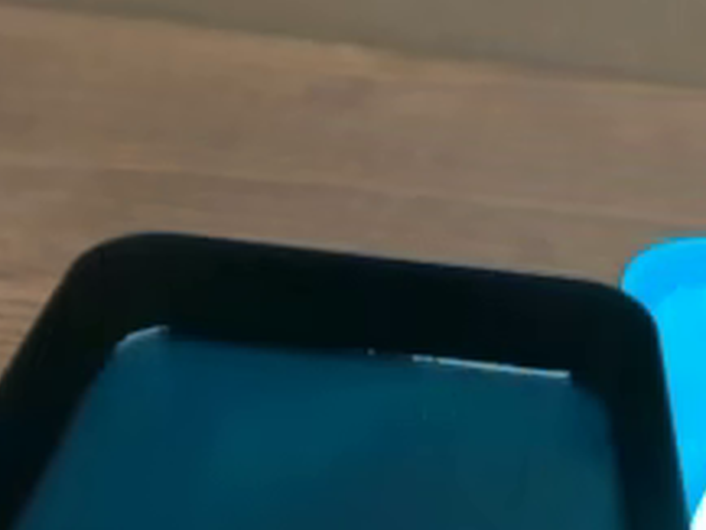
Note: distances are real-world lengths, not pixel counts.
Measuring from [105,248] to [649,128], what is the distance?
1.012ft

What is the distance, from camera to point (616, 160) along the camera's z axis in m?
0.51

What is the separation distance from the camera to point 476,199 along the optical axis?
1.553 ft

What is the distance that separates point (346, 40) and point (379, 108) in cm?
8.5

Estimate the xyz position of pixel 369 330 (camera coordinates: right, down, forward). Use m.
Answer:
(0.007, 0.022, 0.367)

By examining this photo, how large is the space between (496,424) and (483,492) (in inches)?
1.18

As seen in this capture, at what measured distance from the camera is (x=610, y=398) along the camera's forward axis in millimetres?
351

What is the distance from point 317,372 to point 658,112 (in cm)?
28.8

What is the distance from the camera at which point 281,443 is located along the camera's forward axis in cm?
33.8

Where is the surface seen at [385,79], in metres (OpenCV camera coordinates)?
(0.019, -0.101, 0.574)

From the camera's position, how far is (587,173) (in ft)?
1.64

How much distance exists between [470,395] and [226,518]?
0.09 m

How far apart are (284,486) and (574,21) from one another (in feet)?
1.18

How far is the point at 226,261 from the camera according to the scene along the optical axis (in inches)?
14.08

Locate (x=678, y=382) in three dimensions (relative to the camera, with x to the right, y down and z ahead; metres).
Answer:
(0.118, 0.042, 0.372)

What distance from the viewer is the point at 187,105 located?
1.752 feet

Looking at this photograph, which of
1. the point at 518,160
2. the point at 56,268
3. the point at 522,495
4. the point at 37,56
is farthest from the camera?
the point at 37,56

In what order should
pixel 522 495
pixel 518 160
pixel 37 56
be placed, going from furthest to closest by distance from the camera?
pixel 37 56
pixel 518 160
pixel 522 495

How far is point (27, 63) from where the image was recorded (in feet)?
1.84

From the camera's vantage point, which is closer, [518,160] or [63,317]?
[63,317]

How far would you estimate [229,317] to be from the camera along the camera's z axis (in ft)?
1.21

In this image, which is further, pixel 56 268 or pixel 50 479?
pixel 56 268
